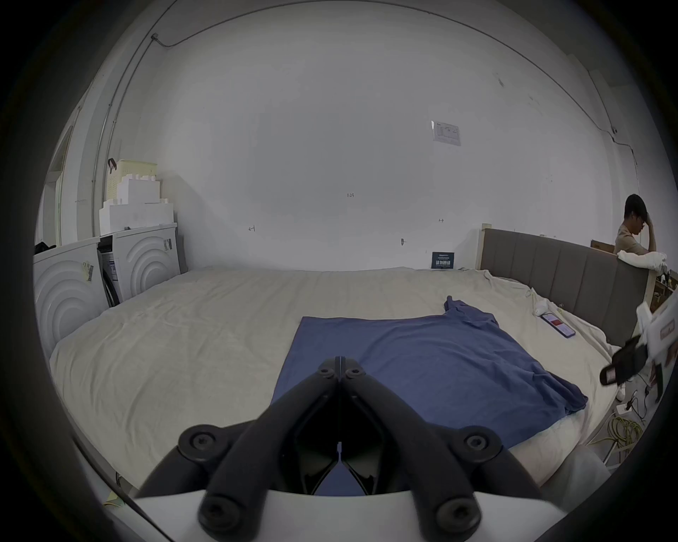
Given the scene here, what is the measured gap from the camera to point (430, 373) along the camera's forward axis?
1.200 feet

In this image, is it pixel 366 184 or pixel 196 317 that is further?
pixel 366 184

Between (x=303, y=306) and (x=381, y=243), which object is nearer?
(x=303, y=306)

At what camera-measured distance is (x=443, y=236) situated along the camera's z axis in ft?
4.005

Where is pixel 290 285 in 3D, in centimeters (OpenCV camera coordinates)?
(-22.8, 6.6, 89.8)

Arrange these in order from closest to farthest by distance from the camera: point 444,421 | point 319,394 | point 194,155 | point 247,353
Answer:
1. point 319,394
2. point 444,421
3. point 247,353
4. point 194,155

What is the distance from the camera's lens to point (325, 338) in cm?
49.9

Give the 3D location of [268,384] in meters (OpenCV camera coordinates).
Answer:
(-0.141, 0.222, 0.340)

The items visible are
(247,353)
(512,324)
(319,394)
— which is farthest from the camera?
(512,324)

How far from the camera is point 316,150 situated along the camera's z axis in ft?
3.589

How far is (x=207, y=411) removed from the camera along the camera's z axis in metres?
0.246

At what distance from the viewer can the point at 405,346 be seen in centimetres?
46.0

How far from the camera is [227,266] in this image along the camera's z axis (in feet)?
4.206

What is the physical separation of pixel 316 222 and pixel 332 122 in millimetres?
672

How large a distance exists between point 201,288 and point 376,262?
3.345 ft

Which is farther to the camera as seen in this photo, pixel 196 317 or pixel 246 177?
pixel 246 177

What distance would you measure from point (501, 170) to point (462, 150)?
389 millimetres

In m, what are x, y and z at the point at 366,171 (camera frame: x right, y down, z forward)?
(0.166, -0.619, 1.127)

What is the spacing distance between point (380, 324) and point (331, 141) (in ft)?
3.634

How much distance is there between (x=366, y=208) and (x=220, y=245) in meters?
1.030

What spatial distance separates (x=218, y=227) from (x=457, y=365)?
4.891 ft

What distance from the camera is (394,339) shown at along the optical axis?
1.612 feet

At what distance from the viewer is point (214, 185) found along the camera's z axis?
113.8cm
